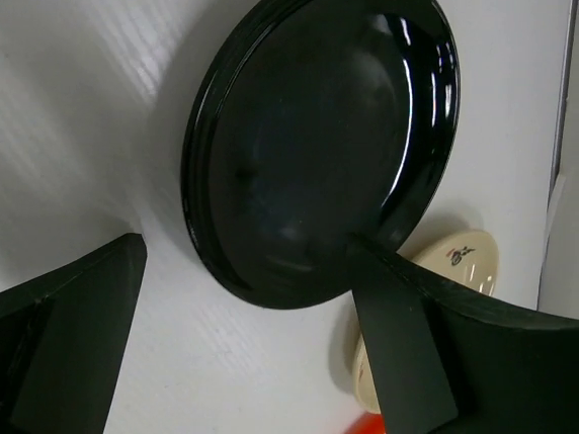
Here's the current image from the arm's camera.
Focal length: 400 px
how far left-right is the black plate at (x=321, y=127) relative to the hand
A: 1.3 inches to the left
B: 1.3 inches to the right
B
How much reach is still needed along the approach axis to get level with the black plate at (x=321, y=127)?
A: 1.9 inches
B: 0.9 inches
C: 0.5 inches
D: 0.2 inches
A
